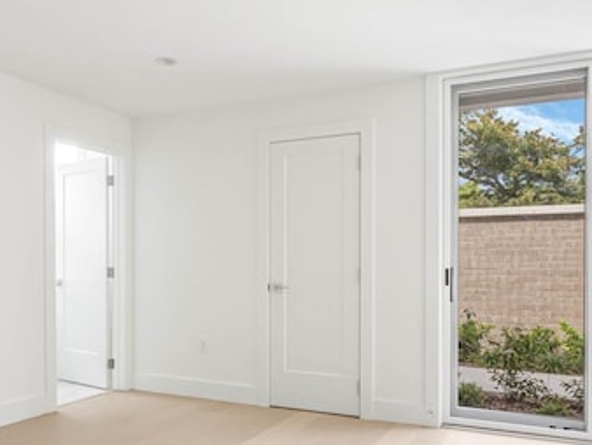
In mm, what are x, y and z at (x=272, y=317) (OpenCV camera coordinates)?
(-200, 785, 4638)

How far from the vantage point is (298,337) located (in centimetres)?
454

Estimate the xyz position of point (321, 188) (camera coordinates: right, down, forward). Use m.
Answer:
(0.19, -0.25, 4.54)

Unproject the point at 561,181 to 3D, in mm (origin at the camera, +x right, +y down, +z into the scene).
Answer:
(1776, -262, 4057)

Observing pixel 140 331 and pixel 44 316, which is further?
pixel 140 331

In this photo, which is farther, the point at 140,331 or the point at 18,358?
the point at 140,331

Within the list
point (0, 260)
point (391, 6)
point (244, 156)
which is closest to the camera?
point (391, 6)

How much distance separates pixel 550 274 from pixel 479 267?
0.46m

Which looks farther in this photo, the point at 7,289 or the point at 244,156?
the point at 244,156

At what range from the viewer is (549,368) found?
4.04m

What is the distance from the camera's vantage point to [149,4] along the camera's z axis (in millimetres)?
3025

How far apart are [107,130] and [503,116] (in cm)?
319

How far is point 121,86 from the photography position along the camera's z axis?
14.3 ft

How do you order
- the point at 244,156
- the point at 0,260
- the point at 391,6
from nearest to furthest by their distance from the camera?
the point at 391,6
the point at 0,260
the point at 244,156

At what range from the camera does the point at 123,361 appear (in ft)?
16.5

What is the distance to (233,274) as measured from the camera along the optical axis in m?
4.80

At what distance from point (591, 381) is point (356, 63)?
8.51 ft

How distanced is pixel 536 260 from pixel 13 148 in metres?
3.77

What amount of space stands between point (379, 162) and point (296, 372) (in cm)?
175

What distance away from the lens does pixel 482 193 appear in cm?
426

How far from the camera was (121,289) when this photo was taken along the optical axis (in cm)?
506

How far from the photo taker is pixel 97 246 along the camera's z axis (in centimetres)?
518

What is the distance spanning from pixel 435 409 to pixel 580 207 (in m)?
1.67
